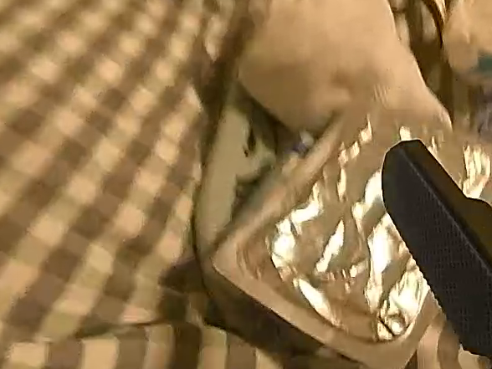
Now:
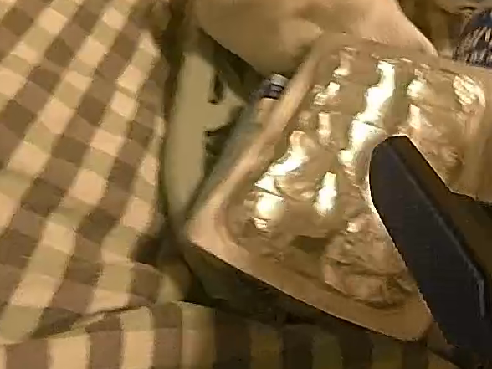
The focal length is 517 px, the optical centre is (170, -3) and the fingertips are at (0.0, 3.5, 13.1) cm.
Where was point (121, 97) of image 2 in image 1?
[165, 143]
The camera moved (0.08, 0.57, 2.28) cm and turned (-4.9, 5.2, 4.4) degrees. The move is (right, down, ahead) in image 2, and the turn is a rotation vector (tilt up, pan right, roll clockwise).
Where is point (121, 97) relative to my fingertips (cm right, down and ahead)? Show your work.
Match in image 1: (165, 143)
Lens distortion: small
With the camera's turn undone = (165, 143) rotated by (4.9, -5.2, -4.4) degrees = (128, 99)
Shift in x = 128 - 121 = 7 px, too small to triangulate
Estimated depth ~ 17.8 cm
Right of the camera = (x - centre x) * depth / focal length = (121 - 170) * 17.8 / 517 = -1.7 cm
Down from the camera = (y - centre y) * depth / focal length = (97 - (-3)) * 17.8 / 517 = 3.4 cm
From the fingertips = (right, down, depth) - fingertips = (-1.7, 3.4, 17.8) - (0.0, 3.5, 13.1) = (-1.7, -0.1, 4.7) cm
Between the fingers? no
